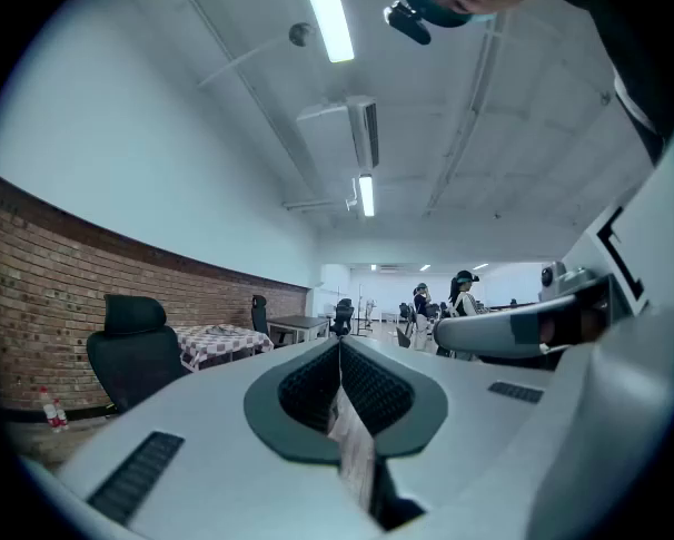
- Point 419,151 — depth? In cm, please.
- approx. 209.8 cm
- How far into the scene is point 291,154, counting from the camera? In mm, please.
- approx. 1990 mm
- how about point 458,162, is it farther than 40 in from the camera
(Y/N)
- Y
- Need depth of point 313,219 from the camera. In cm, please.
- approx. 405.0 cm
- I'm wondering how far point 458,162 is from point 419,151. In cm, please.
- approx. 66.8 cm
